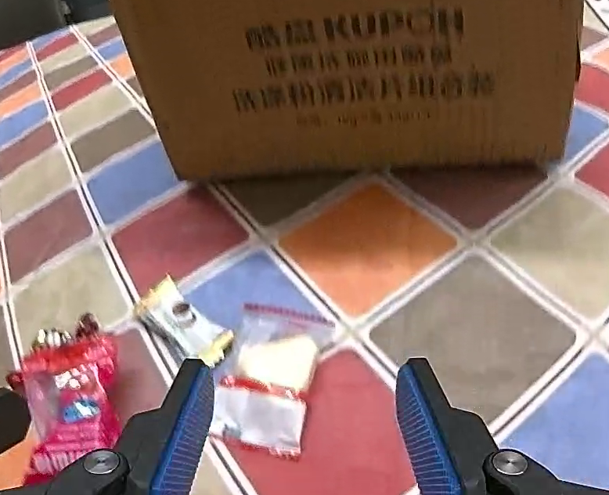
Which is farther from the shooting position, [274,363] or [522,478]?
[274,363]

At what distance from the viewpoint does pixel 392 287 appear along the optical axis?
221mm

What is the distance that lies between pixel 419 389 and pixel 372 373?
0.302ft

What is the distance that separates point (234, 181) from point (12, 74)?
519 mm

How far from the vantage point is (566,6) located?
0.582 feet

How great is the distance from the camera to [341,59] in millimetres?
218

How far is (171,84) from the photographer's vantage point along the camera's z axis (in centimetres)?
23.8

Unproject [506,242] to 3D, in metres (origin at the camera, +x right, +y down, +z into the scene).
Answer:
(0.100, -0.002, 0.224)

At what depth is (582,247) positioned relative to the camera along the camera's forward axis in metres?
0.213

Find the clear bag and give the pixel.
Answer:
[270, 389]

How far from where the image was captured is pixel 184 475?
0.091 meters

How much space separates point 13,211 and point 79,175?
0.205ft

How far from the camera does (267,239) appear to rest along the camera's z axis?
256 mm

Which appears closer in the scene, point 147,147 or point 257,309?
point 257,309

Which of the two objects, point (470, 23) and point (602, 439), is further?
point (470, 23)

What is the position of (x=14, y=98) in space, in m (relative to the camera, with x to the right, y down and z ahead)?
(-0.362, -0.185, 0.504)

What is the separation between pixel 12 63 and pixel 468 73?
70.1cm

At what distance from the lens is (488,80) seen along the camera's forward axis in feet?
0.701
